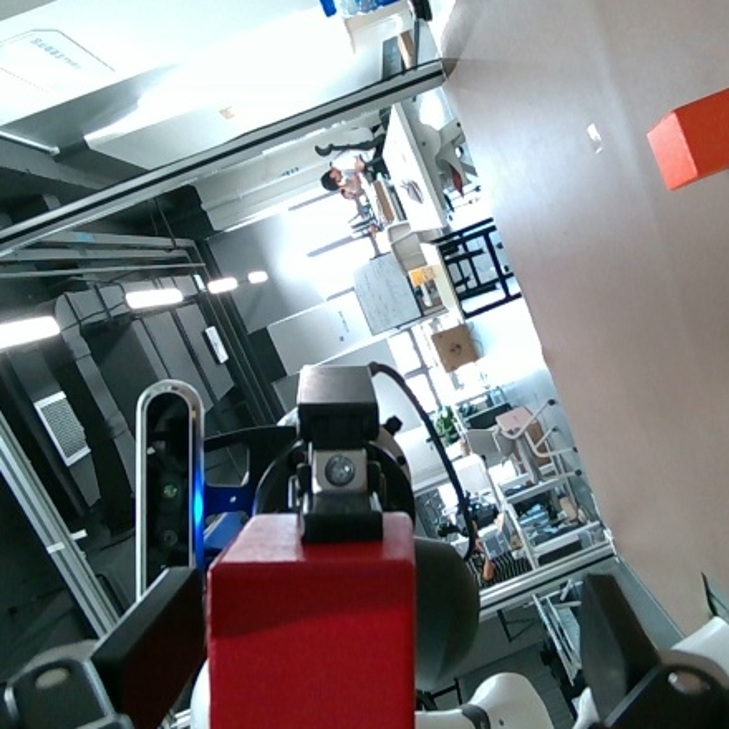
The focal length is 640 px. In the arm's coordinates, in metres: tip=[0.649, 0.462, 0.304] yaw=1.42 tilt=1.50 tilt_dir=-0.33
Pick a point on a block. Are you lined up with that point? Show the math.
Block: at (310, 650)
Spot straight below the gripper: (397, 587)
Error right in the image ≈ 0.008 m, ignoring height (the point only appears left of the landing spot because of the viewpoint)
Error up in the image ≈ -0.003 m
Image right, in the arm's axes = (cos(yaw), sin(yaw)) = (cos(1.42), sin(1.42)) = (0.150, 0.989)
Image up, in the arm's axes = (-sin(yaw), cos(yaw)) = (-0.989, 0.150)
Move = error right × image right + error up × image up = 0.008 × (0.150, 0.989) + (-0.003) × (-0.989, 0.150) = (0.004, 0.007) m
Goal = tip + move = (0.649, 0.462) + (0.004, 0.007) = (0.653, 0.469) m
Distance to move = √(0.004² + 0.007²) = 0.008 m
Lined up (within 0.02 m)? 0.008 < 0.02, so yes
